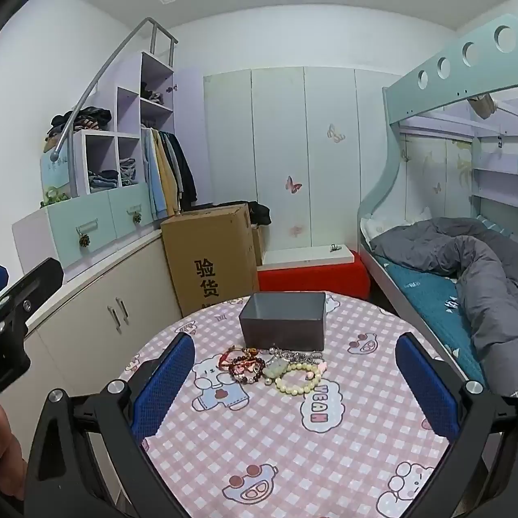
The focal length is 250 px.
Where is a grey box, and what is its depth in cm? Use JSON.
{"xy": [282, 319], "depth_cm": 40.2}
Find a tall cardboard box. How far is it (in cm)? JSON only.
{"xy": [208, 244], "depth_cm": 122.2}
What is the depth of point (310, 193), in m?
1.849
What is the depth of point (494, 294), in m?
0.680
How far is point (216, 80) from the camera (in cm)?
148.3
